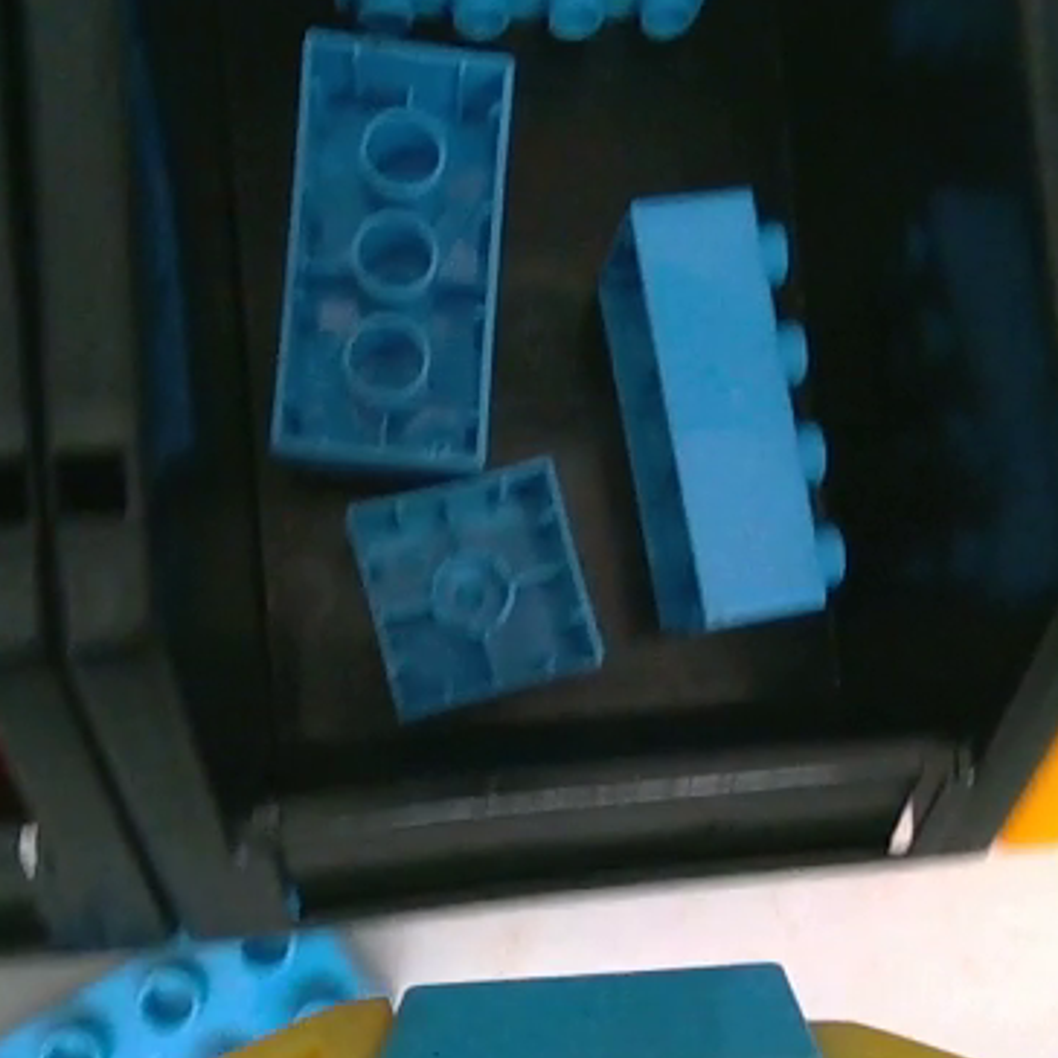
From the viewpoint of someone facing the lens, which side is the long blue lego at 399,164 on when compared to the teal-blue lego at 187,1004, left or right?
left
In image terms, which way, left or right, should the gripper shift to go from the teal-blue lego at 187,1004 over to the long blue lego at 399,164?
right
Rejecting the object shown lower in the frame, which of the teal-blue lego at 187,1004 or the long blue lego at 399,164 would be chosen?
the long blue lego
